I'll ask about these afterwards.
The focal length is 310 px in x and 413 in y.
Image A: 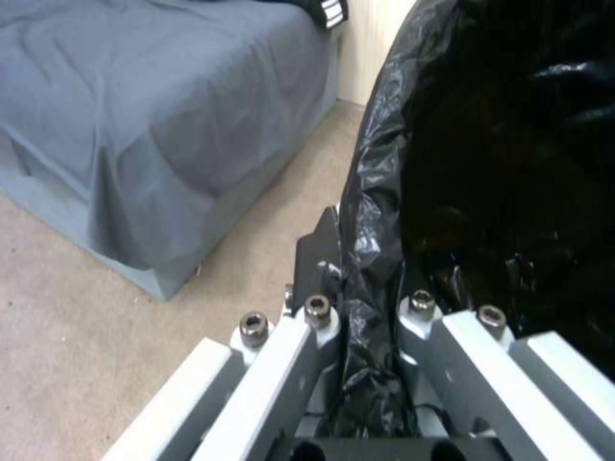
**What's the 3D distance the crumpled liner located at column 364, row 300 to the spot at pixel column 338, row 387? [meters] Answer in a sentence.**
Measured in 3D, the distance from the crumpled liner located at column 364, row 300 to the spot at pixel column 338, row 387 is 0.022 m.

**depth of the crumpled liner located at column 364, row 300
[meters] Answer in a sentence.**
In this image, the depth of the crumpled liner located at column 364, row 300 is roughly 0.100 m.

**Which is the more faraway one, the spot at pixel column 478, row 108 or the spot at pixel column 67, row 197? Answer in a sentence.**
Of the pair the spot at pixel column 478, row 108 and the spot at pixel column 67, row 197, the one farther out is the spot at pixel column 67, row 197.

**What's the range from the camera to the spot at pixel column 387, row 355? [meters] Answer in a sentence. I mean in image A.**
The range from the camera to the spot at pixel column 387, row 355 is 0.096 m.

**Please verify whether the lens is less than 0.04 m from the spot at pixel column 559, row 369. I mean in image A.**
Nope.

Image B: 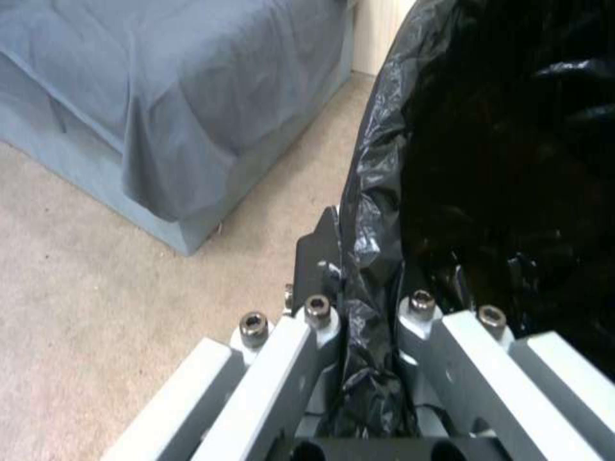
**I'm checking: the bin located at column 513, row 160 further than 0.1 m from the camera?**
Yep.

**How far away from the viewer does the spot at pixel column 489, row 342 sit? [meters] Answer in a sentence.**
Seen from the camera, the spot at pixel column 489, row 342 lies at a depth of 0.080 m.

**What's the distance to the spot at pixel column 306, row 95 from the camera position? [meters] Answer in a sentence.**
The image puts the spot at pixel column 306, row 95 at a depth of 0.750 m.

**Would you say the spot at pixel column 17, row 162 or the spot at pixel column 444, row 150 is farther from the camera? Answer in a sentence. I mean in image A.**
Of the spot at pixel column 17, row 162 and the spot at pixel column 444, row 150, the one sitting further away is the spot at pixel column 17, row 162.

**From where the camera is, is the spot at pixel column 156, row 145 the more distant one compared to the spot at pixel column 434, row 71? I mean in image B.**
Yep.

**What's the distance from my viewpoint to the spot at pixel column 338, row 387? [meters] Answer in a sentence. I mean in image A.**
The camera sees the spot at pixel column 338, row 387 at a depth of 0.099 m.

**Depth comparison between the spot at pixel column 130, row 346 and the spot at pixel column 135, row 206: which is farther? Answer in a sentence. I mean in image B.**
For the spot at pixel column 130, row 346 versus the spot at pixel column 135, row 206, the deeper object is the spot at pixel column 135, row 206.

